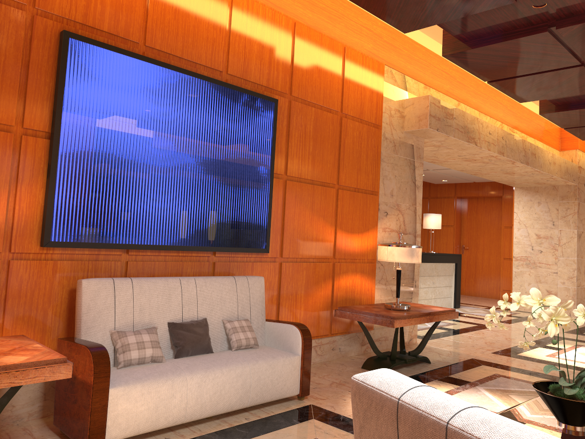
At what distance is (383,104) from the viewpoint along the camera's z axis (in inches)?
245

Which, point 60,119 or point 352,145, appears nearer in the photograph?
point 60,119

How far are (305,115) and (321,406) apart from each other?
9.04 ft

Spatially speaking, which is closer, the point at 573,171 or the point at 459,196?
the point at 573,171

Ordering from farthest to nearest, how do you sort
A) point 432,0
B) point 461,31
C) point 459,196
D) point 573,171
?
point 459,196
point 573,171
point 461,31
point 432,0

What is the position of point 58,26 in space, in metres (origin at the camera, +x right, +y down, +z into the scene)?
(-1.58, -1.17, 3.42)

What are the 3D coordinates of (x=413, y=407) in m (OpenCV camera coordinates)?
(0.25, 0.43, 1.04)

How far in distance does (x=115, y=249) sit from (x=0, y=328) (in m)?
0.86

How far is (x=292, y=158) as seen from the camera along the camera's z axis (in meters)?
5.01

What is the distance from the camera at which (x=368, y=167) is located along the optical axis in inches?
233

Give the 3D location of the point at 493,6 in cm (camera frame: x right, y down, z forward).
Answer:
(167, -159, 419)

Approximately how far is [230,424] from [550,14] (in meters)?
4.28

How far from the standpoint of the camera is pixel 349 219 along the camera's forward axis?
5636mm

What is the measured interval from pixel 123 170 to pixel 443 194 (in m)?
11.9

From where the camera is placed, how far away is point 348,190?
567cm

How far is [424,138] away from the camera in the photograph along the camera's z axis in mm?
6871

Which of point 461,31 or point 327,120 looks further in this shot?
point 327,120

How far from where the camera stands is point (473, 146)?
7.26m

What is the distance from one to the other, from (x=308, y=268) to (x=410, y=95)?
2929 mm

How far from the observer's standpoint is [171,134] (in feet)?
13.0

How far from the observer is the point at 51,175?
3.32 meters

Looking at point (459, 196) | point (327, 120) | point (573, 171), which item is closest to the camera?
point (327, 120)

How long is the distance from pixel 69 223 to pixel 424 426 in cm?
299
